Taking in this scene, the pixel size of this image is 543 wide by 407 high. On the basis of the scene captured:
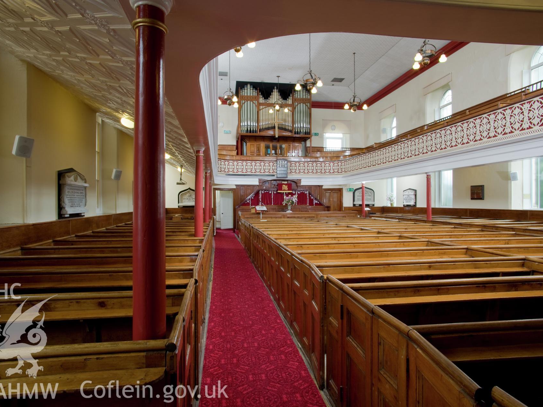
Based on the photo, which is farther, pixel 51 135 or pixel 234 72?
pixel 234 72

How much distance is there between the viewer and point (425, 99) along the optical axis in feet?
40.4

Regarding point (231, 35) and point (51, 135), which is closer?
point (231, 35)

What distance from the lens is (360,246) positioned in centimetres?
420

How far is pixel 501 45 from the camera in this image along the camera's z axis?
9054 millimetres

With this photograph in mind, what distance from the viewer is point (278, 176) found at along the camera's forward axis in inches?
539

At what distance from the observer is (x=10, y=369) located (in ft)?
4.07

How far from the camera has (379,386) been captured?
1.52 meters

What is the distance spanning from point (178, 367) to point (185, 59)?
197 centimetres

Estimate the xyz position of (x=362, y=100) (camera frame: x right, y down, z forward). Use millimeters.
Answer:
(5338, -6088, 16988)

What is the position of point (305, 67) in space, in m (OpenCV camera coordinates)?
(1.63, -6.59, 13.96)

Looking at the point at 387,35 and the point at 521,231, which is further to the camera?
the point at 521,231

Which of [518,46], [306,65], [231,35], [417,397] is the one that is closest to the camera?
[417,397]

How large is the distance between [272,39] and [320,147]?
21.0ft

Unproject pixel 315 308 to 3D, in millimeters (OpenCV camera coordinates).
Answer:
(373, 888, 2450)

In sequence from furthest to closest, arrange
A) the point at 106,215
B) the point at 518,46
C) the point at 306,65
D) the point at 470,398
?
the point at 306,65, the point at 518,46, the point at 106,215, the point at 470,398

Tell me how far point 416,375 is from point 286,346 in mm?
1928

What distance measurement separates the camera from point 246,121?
15.4m

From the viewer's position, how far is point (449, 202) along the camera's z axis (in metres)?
11.9

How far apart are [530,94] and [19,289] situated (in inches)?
342

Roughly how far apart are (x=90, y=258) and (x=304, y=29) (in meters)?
2.96

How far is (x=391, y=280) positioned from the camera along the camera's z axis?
2.70 m

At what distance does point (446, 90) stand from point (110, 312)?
45.8 feet
